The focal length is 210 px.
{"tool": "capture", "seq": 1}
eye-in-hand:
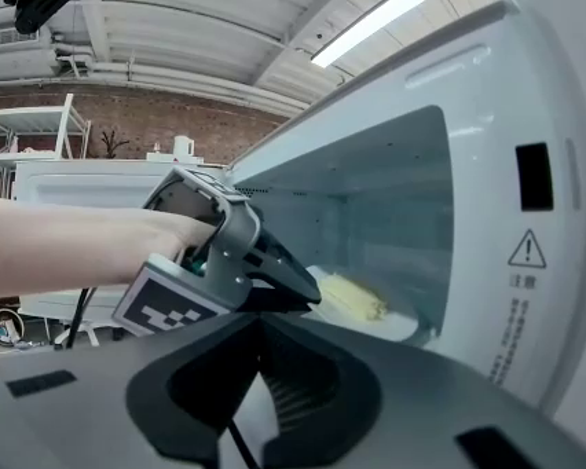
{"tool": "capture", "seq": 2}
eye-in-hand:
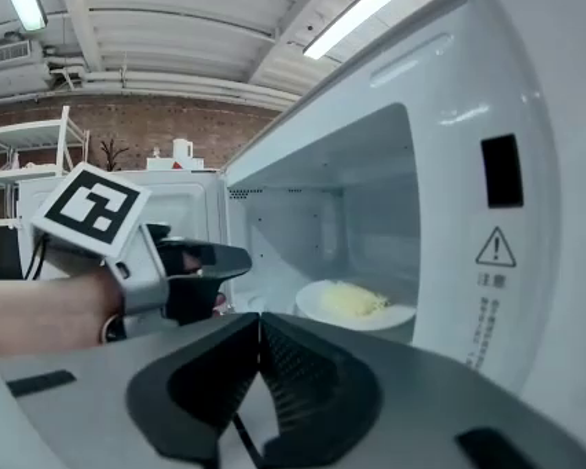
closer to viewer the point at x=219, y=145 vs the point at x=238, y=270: the point at x=238, y=270
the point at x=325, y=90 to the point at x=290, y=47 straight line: 2.647 m
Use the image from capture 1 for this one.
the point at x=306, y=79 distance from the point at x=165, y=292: 3.125 m
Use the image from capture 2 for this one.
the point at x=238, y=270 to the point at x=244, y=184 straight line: 0.132 m
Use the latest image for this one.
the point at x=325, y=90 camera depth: 0.103 m
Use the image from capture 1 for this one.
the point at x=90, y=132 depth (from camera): 1.426 m
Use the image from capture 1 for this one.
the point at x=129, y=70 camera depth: 1.299 m
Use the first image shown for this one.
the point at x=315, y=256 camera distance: 0.442 m
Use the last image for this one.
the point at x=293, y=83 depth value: 2.561 m
